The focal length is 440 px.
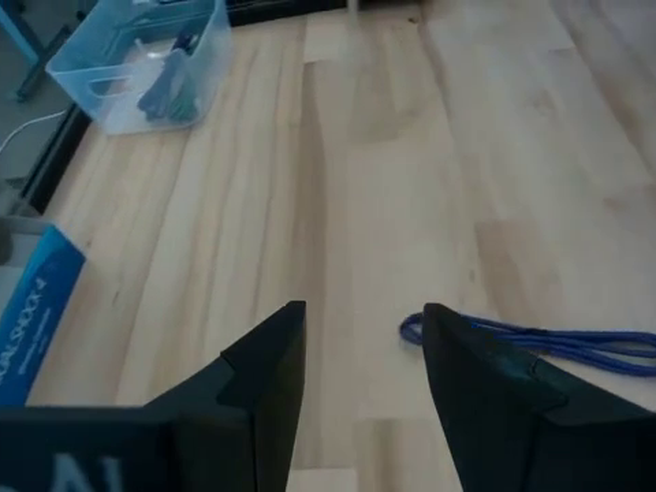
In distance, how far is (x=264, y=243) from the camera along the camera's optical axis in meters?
0.35

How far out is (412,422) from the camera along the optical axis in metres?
0.25

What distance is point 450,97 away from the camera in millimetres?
418

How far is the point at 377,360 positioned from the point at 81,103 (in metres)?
0.39

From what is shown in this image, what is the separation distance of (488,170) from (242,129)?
24.0 cm

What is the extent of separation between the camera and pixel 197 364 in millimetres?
296

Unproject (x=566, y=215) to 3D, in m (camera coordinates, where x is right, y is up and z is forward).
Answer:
(0.172, 0.022, 0.315)

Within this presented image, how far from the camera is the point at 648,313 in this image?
10.36 inches

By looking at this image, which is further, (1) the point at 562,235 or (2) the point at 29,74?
(2) the point at 29,74

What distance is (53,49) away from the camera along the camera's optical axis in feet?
8.46

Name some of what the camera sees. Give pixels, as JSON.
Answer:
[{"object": "clear tray", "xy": [145, 62]}]

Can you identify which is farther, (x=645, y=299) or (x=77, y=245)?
(x=77, y=245)

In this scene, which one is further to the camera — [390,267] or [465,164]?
[465,164]

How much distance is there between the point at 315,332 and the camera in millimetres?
295

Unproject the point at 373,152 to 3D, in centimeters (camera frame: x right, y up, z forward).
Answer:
(4.0, 8.2, 39.1)

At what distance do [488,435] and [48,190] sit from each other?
18.70 inches

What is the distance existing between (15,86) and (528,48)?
278.4 centimetres

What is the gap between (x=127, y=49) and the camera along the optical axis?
1.839 ft
